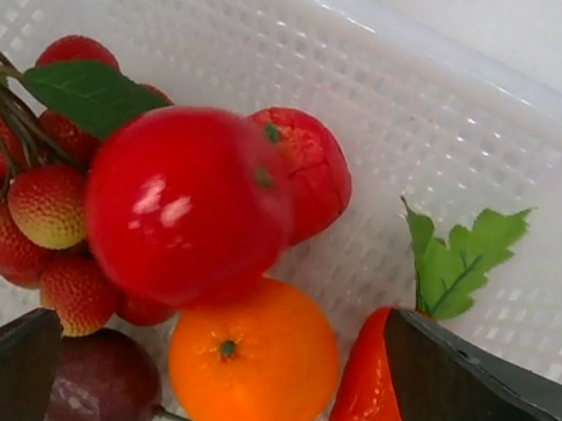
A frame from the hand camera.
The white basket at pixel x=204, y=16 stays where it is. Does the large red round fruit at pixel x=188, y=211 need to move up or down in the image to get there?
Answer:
up
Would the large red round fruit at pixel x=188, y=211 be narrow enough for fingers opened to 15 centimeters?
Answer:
Yes.
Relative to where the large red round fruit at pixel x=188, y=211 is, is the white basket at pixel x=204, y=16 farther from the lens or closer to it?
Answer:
farther
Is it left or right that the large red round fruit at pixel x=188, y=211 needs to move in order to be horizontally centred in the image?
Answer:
right
